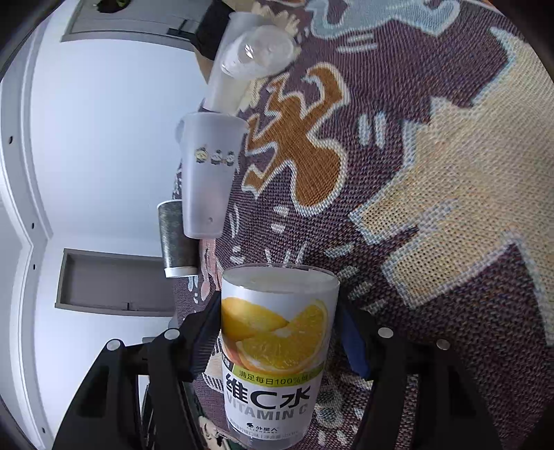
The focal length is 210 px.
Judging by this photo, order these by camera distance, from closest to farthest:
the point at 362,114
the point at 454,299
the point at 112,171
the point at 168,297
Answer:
the point at 454,299, the point at 362,114, the point at 112,171, the point at 168,297

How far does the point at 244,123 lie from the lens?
23.7cm

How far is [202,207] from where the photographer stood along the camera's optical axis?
0.251 meters

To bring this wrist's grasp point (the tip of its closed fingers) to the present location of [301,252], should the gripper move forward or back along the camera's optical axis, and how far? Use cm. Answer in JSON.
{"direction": "forward", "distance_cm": 2.6}

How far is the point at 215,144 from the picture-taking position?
0.220 meters

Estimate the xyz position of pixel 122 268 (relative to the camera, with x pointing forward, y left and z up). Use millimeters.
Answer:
(2196, 1997, -408)

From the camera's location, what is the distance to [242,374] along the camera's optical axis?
0.087m

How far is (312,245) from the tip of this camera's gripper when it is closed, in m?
0.043

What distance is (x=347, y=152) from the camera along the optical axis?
0.126 meters

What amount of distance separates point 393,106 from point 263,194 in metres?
0.139

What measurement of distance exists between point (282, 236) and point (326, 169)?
2.59 inches

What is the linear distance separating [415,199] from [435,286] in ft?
0.143

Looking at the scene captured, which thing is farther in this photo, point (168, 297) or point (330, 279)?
point (168, 297)

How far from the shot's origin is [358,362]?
0.071 meters

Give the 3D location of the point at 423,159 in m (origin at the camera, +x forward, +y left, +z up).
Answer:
(0.083, -0.074, 0.039)

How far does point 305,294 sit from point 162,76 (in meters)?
1.790

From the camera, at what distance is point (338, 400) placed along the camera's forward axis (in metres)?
0.109

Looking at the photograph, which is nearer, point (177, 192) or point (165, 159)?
point (177, 192)

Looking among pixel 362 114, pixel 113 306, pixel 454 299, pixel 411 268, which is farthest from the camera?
pixel 113 306

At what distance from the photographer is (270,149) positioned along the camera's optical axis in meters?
0.206

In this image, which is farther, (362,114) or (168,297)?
(168,297)

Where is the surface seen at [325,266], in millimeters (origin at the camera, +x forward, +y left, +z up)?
(135, -32, -19)

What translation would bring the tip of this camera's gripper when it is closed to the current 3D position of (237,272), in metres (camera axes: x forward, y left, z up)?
(-0.019, 0.022, 0.018)

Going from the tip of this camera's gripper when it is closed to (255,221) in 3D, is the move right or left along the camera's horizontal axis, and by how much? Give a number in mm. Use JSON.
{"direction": "left", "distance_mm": 23}

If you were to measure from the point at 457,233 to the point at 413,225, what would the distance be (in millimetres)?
24

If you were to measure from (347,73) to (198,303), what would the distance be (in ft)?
1.336

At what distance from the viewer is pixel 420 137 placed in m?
0.084
